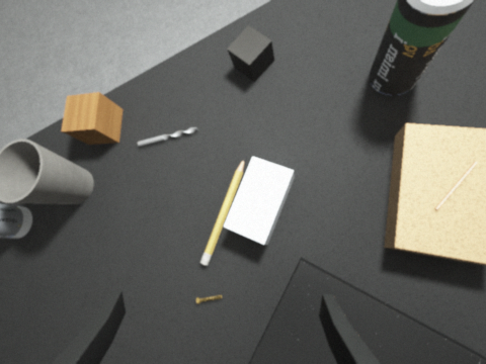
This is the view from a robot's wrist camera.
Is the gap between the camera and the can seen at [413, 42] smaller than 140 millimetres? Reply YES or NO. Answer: NO
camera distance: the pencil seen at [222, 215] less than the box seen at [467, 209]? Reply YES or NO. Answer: NO
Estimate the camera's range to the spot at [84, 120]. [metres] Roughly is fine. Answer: 0.37 metres
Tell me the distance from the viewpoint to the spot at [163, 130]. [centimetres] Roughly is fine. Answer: 40 centimetres
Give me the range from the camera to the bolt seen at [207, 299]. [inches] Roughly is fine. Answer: 13 inches
